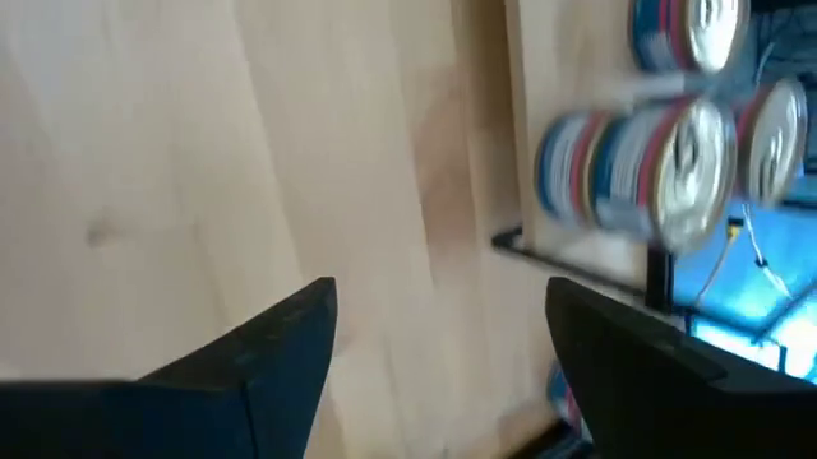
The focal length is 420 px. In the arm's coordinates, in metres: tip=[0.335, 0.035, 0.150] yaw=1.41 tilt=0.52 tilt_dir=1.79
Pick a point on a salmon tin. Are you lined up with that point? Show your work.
Salmon tin: pixel (668, 152)
Where the gripper would land: (296, 215)
Offset right in the picture ≈ 0.187 m
Offset up in the picture ≈ 0.040 m
Picture right, in the arm's axes = (cos(yaw), sin(yaw)) = (cos(1.41), sin(1.41)) = (0.160, 0.987)
Picture up, in the arm's axes = (-sin(yaw), cos(yaw)) = (-0.987, 0.160)
Move = offset right * picture right + offset up * picture up = 0.187 * (0.160, 0.987) + 0.040 * (-0.987, 0.160) = (-0.010, 0.191) m
Target = tip + move = (0.335, 0.035) + (-0.010, 0.191) = (0.325, 0.226) m
Length of the move = sqrt((-0.010)^2 + 0.191^2) = 0.191 m
Lined up (within 0.02 m)? 0.191 >= 0.02, so no
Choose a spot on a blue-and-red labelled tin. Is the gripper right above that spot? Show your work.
Blue-and-red labelled tin: pixel (568, 151)
Where the gripper would land: (296, 215)
Offset right in the picture ≈ 0.169 m
Offset up in the picture ≈ 0.041 m
Picture right, in the arm's axes = (cos(yaw), sin(yaw)) = (cos(1.41), sin(1.41)) = (0.160, 0.987)
Picture up, in the arm's axes = (-sin(yaw), cos(yaw)) = (-0.987, 0.160)
Move = offset right * picture right + offset up * picture up = 0.169 * (0.160, 0.987) + 0.041 * (-0.987, 0.160) = (-0.013, 0.173) m
Target = tip + move = (0.335, 0.035) + (-0.013, 0.173) = (0.322, 0.208) m
Length of the move = sqrt((-0.013)^2 + 0.173^2) = 0.173 m
Lined up (within 0.02 m)? 0.173 >= 0.02, so no
